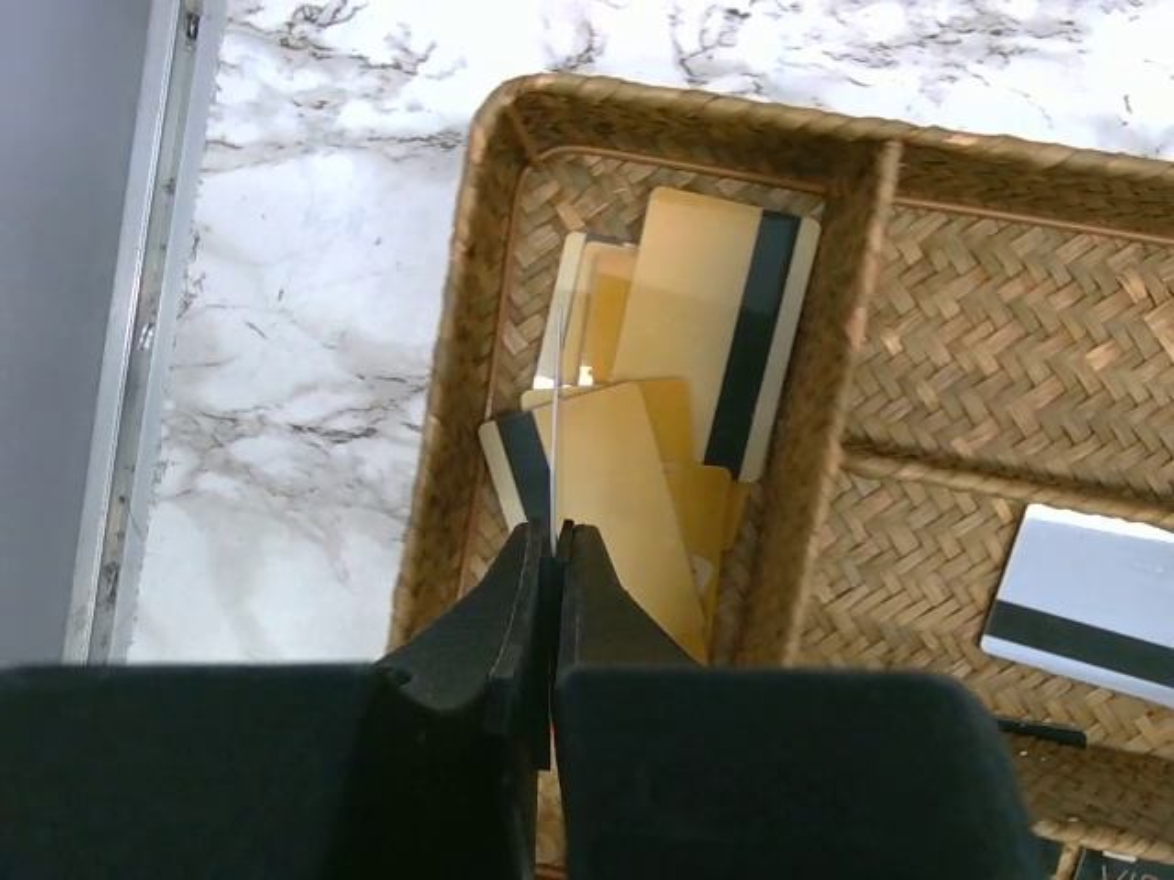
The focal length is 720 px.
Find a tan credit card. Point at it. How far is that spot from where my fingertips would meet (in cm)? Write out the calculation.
Where the fingertips would meet: at (560, 540), depth ≈ 14.9 cm
Tan credit card: at (723, 266), depth ≈ 22.7 cm
Forward = object depth - fingertip depth = 22.7 - 14.9 = 7.8 cm
Right of the fingertips ≈ 4.8 cm
Down from the fingertips ≈ -7.6 cm
Distance = sqrt(forward^2 + right^2 + down^2) = sqrt(7.8^2 + 4.8^2 + (-7.6)^2) = 11.9 cm
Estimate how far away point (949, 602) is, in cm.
24.0
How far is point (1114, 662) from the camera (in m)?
0.235
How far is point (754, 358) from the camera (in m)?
0.230
